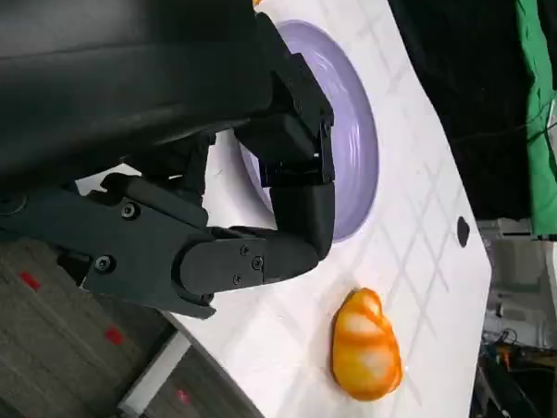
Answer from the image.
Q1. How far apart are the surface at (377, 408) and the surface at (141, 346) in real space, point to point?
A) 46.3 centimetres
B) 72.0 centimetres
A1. B

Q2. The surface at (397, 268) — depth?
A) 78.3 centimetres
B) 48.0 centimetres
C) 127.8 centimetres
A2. B

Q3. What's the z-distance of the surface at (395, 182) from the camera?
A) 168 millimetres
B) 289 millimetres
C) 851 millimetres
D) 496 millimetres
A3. D

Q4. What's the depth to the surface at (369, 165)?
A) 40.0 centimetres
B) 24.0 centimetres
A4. A

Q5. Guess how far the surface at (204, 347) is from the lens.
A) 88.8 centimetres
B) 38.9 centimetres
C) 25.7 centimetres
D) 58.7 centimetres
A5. C

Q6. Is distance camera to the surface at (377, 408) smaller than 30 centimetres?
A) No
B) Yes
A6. A

